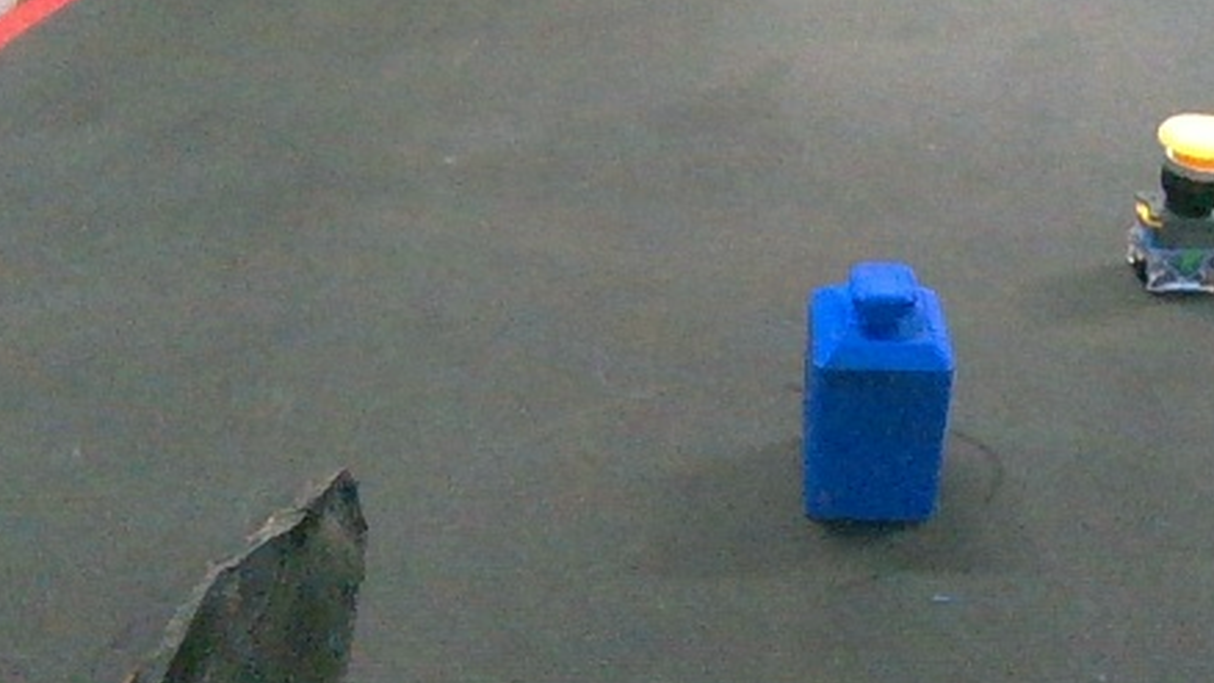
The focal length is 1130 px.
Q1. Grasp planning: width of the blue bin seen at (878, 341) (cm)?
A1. Roughly 5 cm.

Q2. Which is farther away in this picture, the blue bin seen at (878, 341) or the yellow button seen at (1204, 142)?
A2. The yellow button, by depth.

